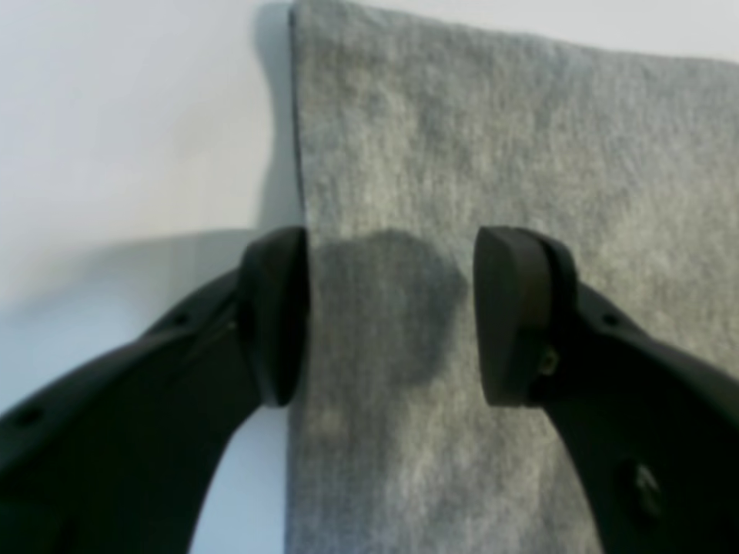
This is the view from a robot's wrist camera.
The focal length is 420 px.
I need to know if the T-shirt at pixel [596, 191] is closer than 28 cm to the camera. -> yes
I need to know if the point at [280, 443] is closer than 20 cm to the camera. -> yes
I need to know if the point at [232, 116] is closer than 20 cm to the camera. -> yes
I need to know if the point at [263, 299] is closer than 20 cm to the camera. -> yes
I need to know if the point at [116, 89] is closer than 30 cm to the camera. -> yes
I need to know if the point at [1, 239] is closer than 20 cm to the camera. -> yes
